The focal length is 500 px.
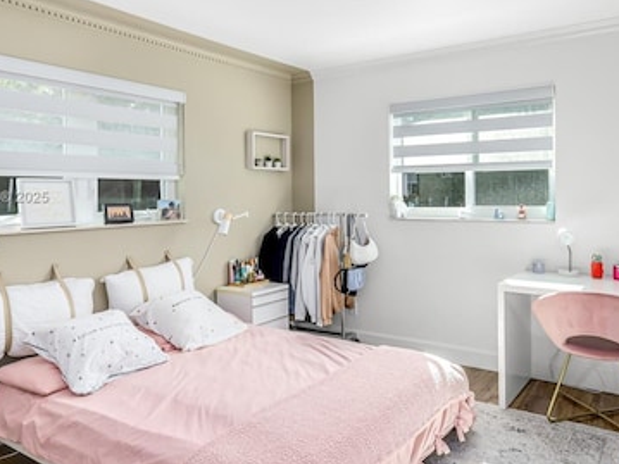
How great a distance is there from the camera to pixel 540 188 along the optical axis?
3.62m

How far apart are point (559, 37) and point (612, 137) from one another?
0.83 metres

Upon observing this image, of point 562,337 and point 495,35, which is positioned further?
point 495,35

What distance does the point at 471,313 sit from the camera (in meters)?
3.98

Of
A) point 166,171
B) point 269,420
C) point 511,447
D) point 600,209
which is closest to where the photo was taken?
point 269,420

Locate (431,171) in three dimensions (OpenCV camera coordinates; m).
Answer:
(1.06, -0.52, 4.15)

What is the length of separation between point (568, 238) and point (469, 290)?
921mm

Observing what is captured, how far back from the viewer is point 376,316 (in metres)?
4.59

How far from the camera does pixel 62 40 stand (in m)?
3.34

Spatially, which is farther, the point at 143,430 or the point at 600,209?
the point at 600,209

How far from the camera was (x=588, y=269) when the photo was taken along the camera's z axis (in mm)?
3396

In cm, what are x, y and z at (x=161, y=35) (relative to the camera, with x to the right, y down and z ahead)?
(-108, -147, 382)

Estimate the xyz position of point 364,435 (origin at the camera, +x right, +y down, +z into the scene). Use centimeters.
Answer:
(24, 83, 210)

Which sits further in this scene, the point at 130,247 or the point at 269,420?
the point at 130,247

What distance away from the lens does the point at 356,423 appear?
2137 mm

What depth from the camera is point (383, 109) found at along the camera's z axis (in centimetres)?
439

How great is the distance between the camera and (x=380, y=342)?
459 cm

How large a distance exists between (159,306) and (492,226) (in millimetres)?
2479

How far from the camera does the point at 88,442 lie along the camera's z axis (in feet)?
7.73

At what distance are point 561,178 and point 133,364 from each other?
119 inches

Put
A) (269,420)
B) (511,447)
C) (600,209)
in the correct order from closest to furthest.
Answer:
(269,420) < (511,447) < (600,209)

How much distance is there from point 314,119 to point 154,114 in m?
1.58

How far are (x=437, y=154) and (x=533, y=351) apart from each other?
173 cm
